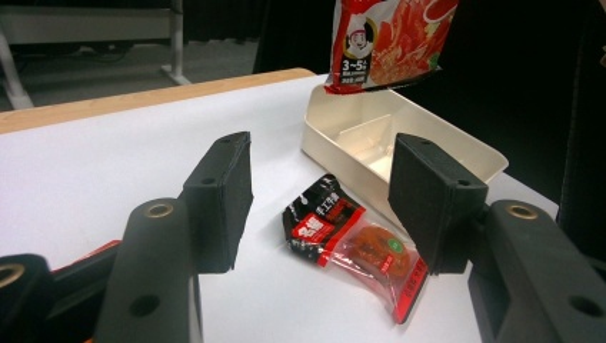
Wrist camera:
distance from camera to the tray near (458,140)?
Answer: 412 millimeters
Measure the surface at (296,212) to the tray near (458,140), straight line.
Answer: 245 millimeters
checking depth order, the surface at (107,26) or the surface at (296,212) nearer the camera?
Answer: the surface at (296,212)
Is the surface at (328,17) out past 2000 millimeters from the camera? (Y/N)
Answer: N
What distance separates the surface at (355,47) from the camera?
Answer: 314 millimeters
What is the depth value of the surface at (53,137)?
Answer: 344 millimeters
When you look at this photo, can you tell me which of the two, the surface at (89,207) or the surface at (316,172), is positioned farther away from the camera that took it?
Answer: the surface at (316,172)
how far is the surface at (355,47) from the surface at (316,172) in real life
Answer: 165 millimeters
